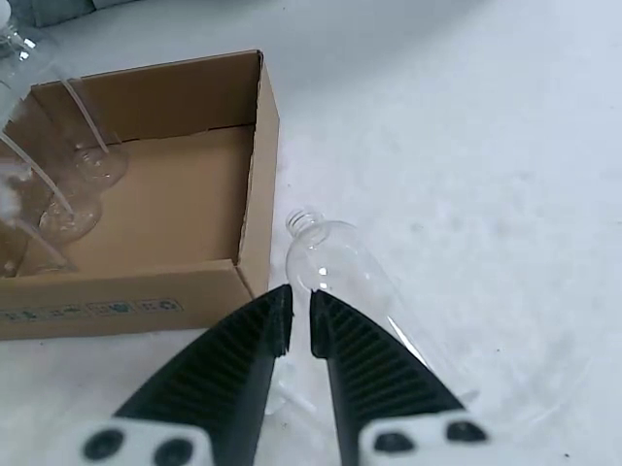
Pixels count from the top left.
From where the picture was taken, pixel 69,67 is about 39 centimeters away.
In camera coordinates, pixel 527,203 has a depth of 25 centimeters.
From the viewpoint of this photo, pixel 134,148 is 30 centimeters away.
Looking at pixel 284,31 and pixel 15,308, the one further back is pixel 284,31.
Pixel 297,357 is at a depth of 21 centimeters.
In camera coordinates, pixel 95,141 has a depth of 29 centimeters.
